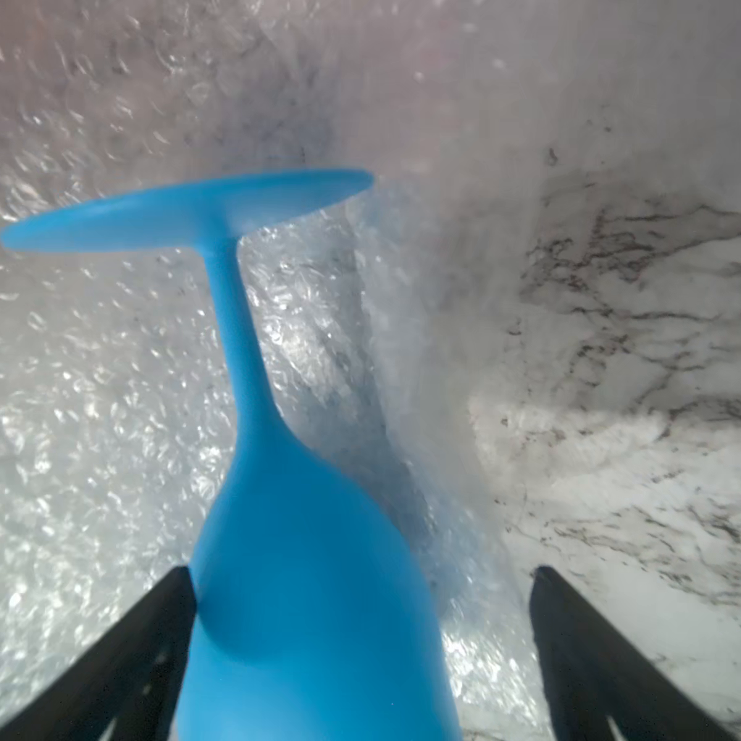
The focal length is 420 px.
left/right shift for the bubble wrap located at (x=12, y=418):
15.7 cm to the left
depth to the bubble wrap:
18.2 cm
